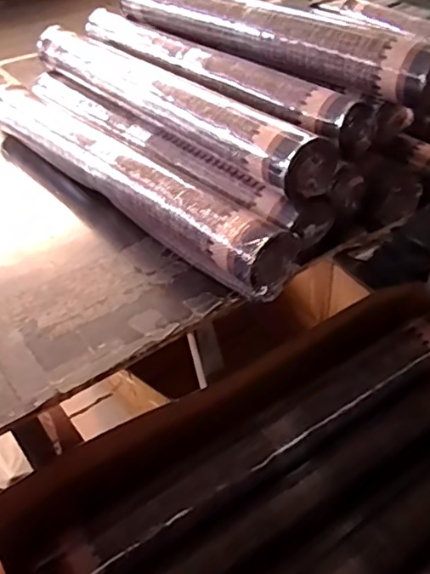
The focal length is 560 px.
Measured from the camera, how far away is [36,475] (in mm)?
817

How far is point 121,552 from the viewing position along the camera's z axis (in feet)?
2.607

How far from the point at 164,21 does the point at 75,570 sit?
0.992 meters

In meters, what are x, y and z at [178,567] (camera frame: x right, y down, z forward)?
(-0.050, 0.389, 0.809)

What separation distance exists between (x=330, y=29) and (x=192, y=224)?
0.404 meters

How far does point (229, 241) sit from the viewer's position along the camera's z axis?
0.767 metres

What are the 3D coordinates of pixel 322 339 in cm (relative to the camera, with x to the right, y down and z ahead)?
(18.3, 8.8, 95.4)

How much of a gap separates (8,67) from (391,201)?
3.693 feet

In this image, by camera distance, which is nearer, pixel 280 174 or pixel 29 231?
pixel 280 174

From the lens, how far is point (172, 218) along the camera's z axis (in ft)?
2.708

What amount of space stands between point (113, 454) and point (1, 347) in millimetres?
228

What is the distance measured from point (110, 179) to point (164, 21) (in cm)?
42.5

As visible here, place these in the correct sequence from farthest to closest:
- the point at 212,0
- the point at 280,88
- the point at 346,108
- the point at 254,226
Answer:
the point at 212,0, the point at 280,88, the point at 346,108, the point at 254,226

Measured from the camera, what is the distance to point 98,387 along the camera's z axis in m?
1.673

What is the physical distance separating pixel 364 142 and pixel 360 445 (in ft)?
1.564

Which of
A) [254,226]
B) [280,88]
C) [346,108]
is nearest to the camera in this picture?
[254,226]

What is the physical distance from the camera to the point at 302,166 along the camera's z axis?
77.2cm

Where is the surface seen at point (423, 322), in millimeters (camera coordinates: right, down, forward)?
(365, 62, 975)

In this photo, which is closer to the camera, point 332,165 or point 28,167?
point 332,165

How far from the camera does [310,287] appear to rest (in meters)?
1.495

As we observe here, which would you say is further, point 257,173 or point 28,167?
point 28,167

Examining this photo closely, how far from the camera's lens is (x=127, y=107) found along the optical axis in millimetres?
1042

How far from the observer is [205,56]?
105.2 centimetres
